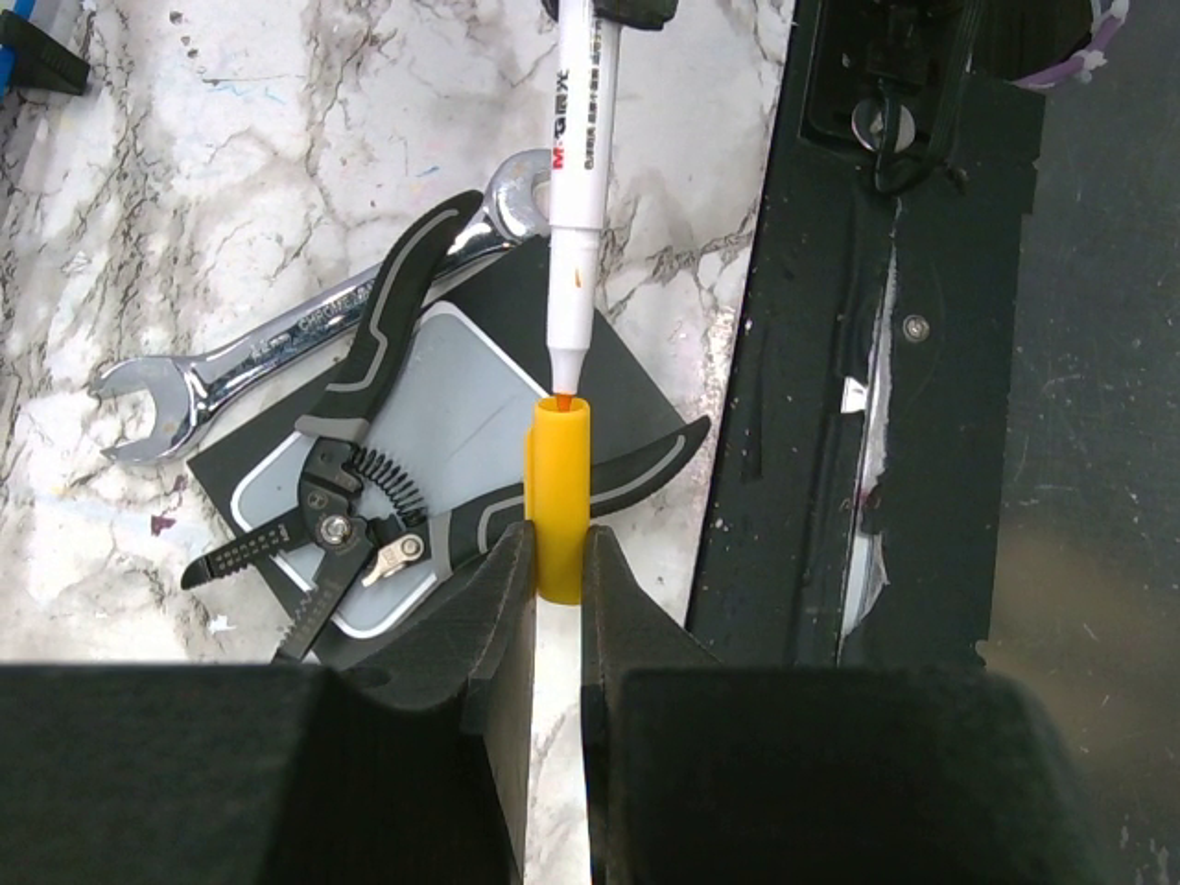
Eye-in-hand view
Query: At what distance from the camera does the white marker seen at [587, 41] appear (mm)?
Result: It's roughly 113 millimetres from the lens.
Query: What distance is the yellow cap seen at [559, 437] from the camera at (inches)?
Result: I'd say 5.3 inches.
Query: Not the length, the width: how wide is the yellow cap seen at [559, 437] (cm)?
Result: The yellow cap seen at [559, 437]: about 1.2 centimetres.
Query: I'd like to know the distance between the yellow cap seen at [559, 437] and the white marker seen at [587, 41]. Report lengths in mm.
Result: I'd say 66 millimetres.
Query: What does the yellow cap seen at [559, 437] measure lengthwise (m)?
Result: around 0.039 metres
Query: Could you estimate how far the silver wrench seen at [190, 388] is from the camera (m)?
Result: Maybe 0.281 metres.
